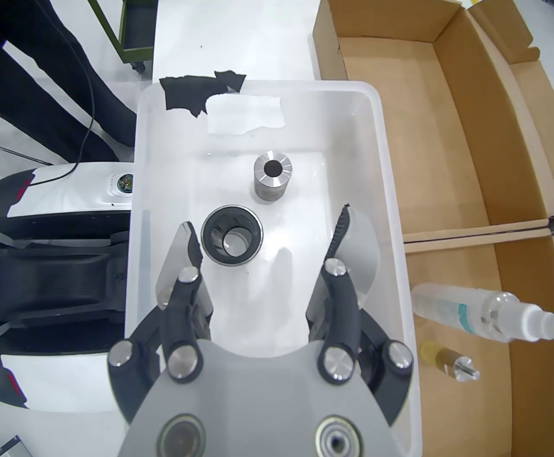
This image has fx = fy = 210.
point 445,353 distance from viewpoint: 0.20 meters
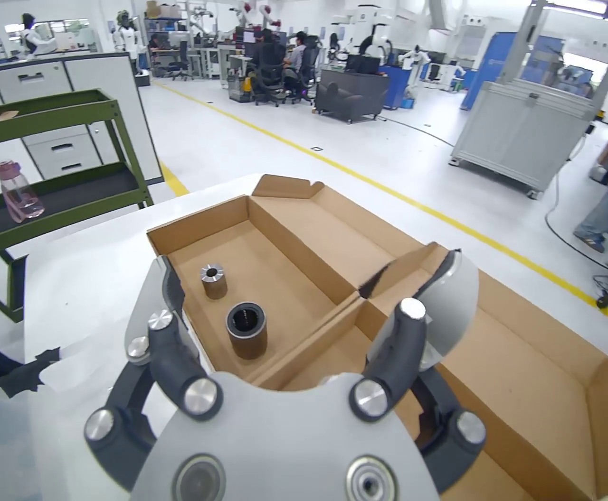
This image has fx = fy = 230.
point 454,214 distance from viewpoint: 1.63 meters
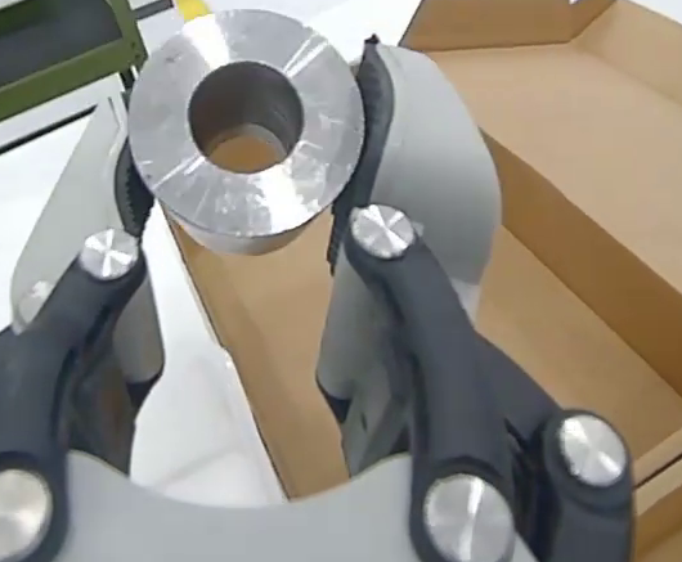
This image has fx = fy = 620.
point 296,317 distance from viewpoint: 0.43 meters
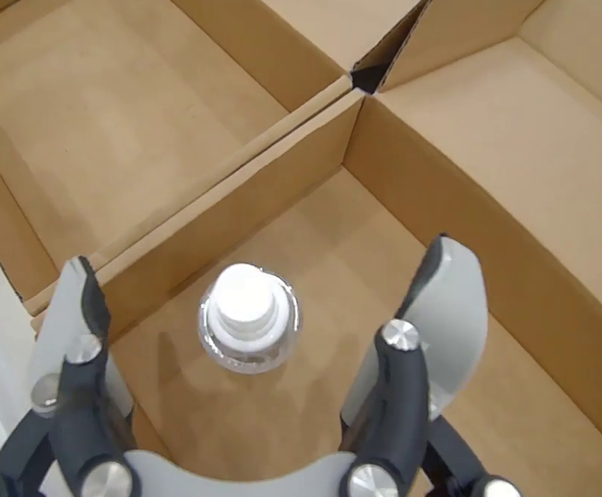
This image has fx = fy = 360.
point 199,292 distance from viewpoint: 0.22 meters
